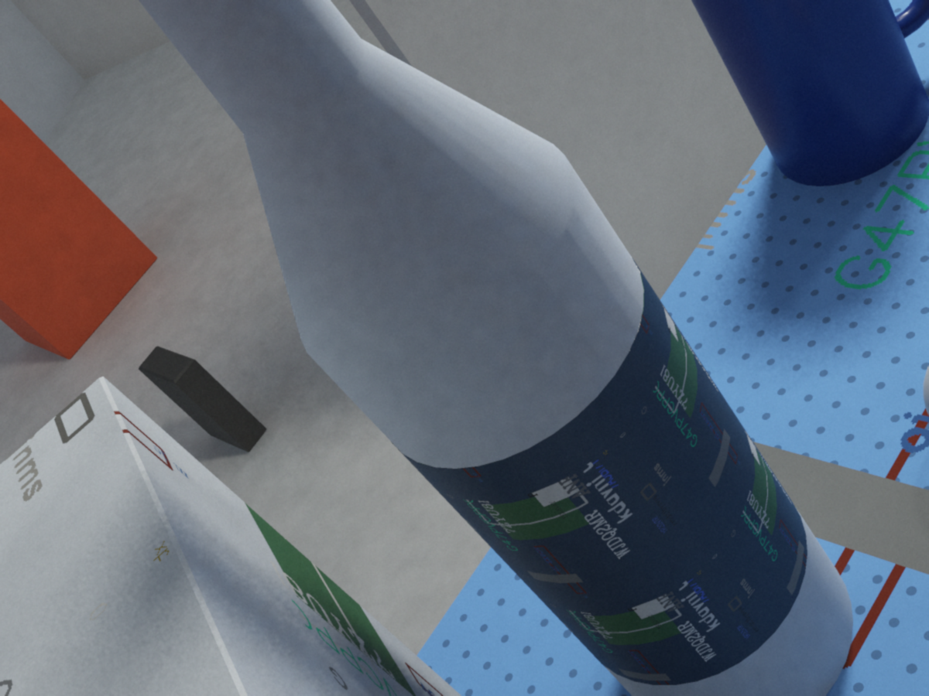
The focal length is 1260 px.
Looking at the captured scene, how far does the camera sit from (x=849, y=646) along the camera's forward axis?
1.257ft

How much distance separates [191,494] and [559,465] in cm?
8.4

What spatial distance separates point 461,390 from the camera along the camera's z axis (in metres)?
0.276

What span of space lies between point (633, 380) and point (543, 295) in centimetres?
3.8

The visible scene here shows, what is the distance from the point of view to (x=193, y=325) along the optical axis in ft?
8.903

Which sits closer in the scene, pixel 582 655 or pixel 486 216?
pixel 486 216

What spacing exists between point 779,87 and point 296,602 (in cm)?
30.6

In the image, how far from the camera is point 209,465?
2337 millimetres

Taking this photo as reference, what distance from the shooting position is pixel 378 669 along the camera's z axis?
11.91 inches

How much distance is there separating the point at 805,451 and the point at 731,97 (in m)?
1.585

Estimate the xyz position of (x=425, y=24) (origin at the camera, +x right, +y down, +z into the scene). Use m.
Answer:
(-0.048, -0.395, 1.539)

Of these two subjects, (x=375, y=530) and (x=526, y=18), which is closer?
(x=526, y=18)

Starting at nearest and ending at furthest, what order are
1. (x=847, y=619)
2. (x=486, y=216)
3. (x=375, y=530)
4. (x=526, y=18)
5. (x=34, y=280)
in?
(x=486, y=216), (x=847, y=619), (x=526, y=18), (x=375, y=530), (x=34, y=280)

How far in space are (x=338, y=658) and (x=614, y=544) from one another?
0.257 feet

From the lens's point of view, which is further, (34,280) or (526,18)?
(34,280)

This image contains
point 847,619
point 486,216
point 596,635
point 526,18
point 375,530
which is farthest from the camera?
point 375,530

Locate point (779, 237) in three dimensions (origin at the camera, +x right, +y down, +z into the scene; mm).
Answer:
(129, -45, 516)

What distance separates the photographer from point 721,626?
0.343m

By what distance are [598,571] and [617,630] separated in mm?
30

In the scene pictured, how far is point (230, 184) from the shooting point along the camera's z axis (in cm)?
307.0

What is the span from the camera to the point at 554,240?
272mm

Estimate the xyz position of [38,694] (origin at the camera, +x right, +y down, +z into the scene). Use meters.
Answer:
(-0.075, 0.061, 0.223)

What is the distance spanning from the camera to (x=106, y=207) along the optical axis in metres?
2.909
